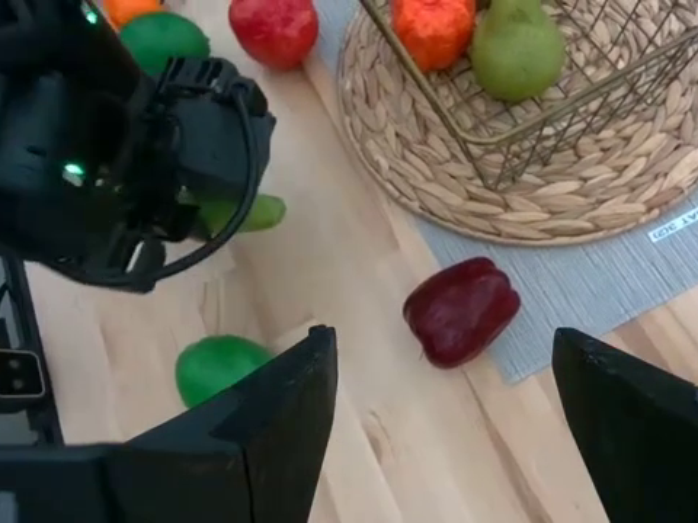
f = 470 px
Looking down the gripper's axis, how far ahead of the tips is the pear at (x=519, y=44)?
about 30.7 cm
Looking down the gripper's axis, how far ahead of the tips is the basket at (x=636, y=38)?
about 37.7 cm
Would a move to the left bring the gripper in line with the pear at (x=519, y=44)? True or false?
false
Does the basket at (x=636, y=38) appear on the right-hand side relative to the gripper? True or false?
true
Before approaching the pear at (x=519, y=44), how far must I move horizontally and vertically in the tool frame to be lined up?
right: 7.7 cm, up: 9.0 cm
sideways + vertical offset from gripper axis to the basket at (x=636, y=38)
right: 19.8 cm, up: 10.1 cm
